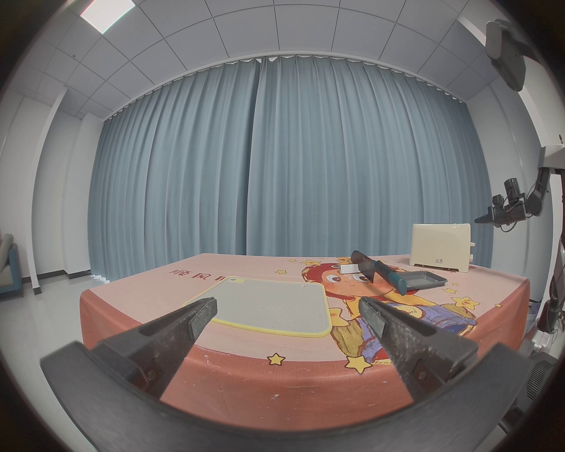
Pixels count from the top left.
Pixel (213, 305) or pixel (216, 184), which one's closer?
Pixel (213, 305).

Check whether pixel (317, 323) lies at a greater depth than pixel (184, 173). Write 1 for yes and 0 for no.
0

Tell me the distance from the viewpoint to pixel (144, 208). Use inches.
Around 51.0 inches.

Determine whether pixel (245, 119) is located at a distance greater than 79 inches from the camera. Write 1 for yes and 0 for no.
0

